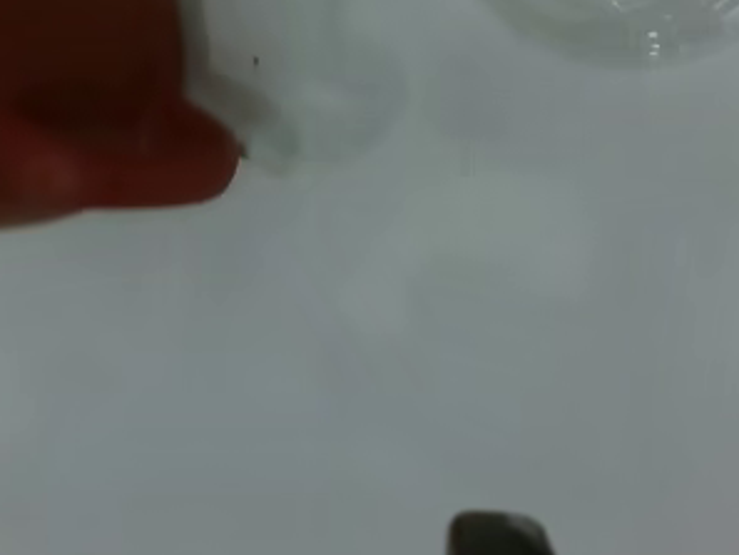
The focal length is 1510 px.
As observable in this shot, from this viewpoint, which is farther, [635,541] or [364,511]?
[364,511]

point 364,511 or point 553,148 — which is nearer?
point 553,148

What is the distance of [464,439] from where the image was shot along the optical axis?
36.7 centimetres

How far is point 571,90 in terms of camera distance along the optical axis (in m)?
0.335

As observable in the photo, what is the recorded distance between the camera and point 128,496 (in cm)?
44.1

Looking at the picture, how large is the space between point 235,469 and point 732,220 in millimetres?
160

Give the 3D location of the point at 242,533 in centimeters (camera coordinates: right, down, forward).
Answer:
(-3.5, 7.0, 41.6)

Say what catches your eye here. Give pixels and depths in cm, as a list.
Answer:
- red cup (11, 55): 33.8 cm

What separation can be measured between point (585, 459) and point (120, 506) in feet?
0.515

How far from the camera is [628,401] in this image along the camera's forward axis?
34.0 centimetres

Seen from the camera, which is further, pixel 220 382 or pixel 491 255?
pixel 220 382

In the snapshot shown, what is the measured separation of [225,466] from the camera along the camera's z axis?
16.39 inches

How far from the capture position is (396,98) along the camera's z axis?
0.361 m

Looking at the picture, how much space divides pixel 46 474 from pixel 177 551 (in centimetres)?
5.6

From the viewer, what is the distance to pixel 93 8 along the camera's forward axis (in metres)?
0.359

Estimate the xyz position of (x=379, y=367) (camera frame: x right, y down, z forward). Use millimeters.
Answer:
(2, 22, 379)

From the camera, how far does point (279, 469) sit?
1.325 feet

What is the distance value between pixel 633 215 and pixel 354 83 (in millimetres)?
78
